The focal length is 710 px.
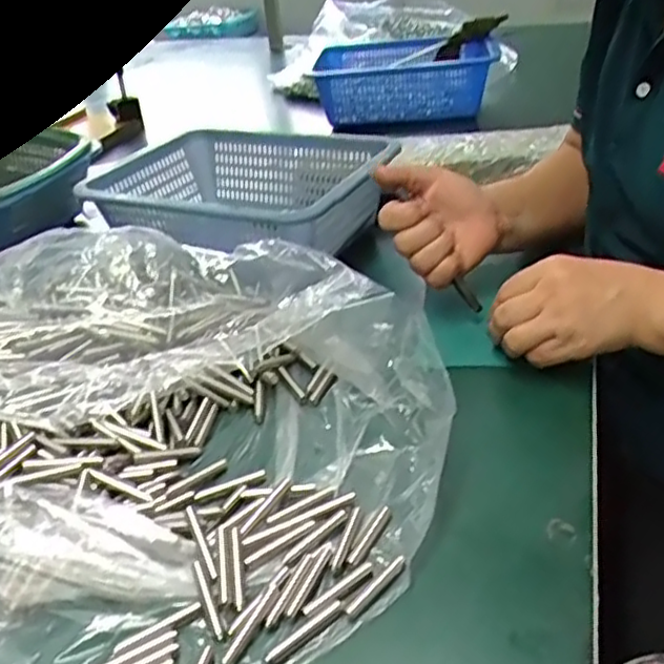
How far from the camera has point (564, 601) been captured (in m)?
0.376

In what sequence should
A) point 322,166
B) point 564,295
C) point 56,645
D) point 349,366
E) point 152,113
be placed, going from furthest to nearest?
point 152,113 > point 322,166 > point 349,366 > point 564,295 > point 56,645

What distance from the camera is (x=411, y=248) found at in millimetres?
597

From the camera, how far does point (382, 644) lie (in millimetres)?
364

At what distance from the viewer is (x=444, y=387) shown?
1.490ft

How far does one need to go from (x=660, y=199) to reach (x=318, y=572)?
1.258ft

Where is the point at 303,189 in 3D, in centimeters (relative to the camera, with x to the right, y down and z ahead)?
(-3.8, -18.9, 93.8)

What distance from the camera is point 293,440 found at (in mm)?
511

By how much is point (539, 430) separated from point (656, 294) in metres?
0.135

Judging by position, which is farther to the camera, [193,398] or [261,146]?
[261,146]

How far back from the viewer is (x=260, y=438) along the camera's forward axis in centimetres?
52.0

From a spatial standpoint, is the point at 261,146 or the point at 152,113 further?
the point at 152,113

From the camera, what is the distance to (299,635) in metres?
0.370

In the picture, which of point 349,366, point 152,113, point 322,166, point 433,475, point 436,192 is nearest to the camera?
point 433,475

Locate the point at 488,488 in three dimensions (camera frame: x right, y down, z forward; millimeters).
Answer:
(99, 99, 450)

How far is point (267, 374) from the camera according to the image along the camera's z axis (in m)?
0.568

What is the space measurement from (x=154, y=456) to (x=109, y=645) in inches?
5.43

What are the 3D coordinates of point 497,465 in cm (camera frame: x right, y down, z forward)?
(10.9, 8.8, 46.3)

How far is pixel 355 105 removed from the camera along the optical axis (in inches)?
46.72

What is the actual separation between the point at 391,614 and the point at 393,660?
2.4 cm

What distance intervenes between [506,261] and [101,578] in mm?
523

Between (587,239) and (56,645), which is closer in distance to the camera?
(56,645)

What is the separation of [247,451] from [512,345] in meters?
0.217
